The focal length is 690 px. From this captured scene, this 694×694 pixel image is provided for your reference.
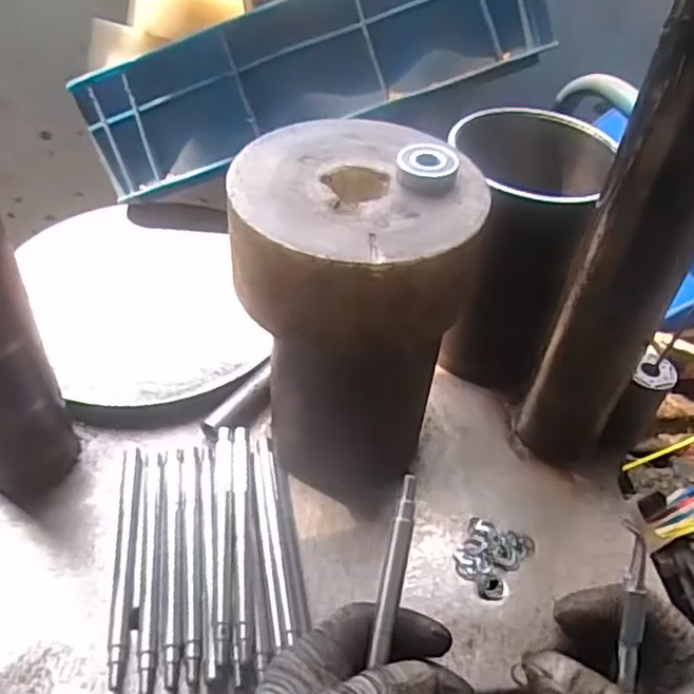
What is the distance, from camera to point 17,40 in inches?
33.01

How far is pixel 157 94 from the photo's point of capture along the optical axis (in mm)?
625

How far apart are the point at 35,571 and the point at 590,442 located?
402 mm

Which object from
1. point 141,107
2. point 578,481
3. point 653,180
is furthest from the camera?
point 141,107

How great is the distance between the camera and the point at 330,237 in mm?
351

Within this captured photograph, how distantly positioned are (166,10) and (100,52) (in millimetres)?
96

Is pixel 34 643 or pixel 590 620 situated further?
pixel 34 643

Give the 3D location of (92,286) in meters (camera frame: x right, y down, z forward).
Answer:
(-0.223, -0.053, 0.605)

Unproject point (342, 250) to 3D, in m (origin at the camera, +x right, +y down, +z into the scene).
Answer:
(-0.002, -0.048, 0.344)

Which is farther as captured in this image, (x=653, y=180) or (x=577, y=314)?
(x=577, y=314)

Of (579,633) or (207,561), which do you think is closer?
(579,633)

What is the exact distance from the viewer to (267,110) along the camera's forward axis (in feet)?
2.070

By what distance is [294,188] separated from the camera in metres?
0.383

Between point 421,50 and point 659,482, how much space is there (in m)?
0.447

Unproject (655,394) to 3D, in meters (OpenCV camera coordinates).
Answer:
(0.230, 0.036, 0.516)

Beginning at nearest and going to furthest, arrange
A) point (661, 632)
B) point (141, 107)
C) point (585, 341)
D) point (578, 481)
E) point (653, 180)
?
point (661, 632)
point (653, 180)
point (585, 341)
point (578, 481)
point (141, 107)

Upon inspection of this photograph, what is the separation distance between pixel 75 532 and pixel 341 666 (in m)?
0.227

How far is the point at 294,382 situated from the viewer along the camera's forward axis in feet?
1.449

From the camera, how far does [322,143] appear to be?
41.8 cm

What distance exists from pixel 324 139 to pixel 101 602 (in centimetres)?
31.6

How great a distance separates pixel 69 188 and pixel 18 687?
739 mm

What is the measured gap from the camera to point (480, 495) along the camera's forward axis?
1.655ft

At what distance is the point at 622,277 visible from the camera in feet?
1.366
